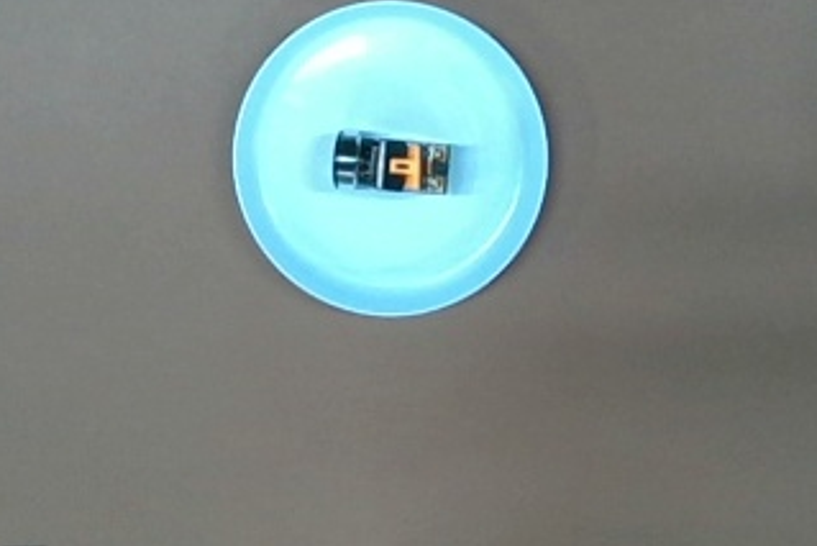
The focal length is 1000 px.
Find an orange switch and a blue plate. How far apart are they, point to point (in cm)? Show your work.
Orange switch: at (398, 165), depth ≈ 56.5 cm
Blue plate: at (395, 262), depth ≈ 60.9 cm
Difference across the image ≈ 5.7 cm
Depth difference = 60.9 - 56.5 = 4.4 cm
Straight-line distance = sqrt(difference across the image^2 + depth difference^2) = sqrt(5.7^2 + 4.4^2) = 7.2 cm
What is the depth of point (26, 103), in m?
0.611
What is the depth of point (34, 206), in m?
0.621
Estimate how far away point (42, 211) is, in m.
0.621
